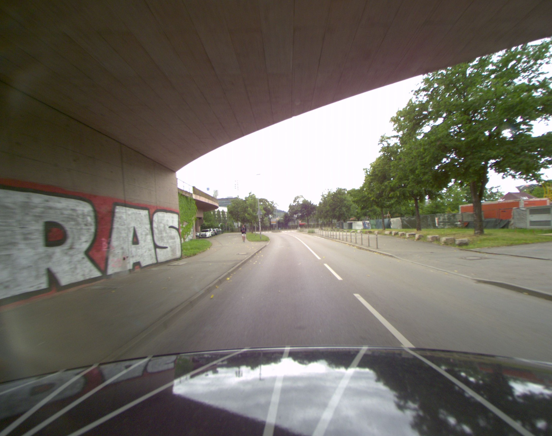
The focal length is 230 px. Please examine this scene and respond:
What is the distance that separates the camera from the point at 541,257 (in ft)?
25.0

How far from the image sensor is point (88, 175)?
6.89m

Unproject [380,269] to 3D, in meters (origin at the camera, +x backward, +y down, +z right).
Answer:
(-8.31, 1.94, 3.95)

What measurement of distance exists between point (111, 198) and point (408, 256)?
1211cm

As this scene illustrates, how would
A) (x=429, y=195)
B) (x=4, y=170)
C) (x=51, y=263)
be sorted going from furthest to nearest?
(x=429, y=195) > (x=51, y=263) > (x=4, y=170)

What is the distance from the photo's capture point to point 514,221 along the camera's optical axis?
17809mm

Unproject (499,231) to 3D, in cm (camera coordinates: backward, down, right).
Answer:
(-1538, 99, 1592)

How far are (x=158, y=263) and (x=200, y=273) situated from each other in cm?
273

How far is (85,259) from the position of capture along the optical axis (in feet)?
21.0

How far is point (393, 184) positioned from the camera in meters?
16.6

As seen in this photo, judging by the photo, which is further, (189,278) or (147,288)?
(189,278)

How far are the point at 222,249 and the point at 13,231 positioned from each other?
12904 mm

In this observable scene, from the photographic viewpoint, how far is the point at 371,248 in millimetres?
14273

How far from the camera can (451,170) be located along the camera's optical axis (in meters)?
14.0

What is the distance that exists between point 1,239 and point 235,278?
5369 millimetres

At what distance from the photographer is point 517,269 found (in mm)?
6580

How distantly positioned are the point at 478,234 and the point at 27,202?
20.0 m

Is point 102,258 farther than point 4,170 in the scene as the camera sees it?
Yes

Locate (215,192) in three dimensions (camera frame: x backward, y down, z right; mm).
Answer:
(-55179, -5908, -13911)

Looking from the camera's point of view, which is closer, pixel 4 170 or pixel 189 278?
pixel 4 170

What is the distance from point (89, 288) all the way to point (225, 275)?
144 inches

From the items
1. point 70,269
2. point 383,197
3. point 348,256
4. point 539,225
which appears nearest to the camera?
point 70,269

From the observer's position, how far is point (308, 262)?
409 inches
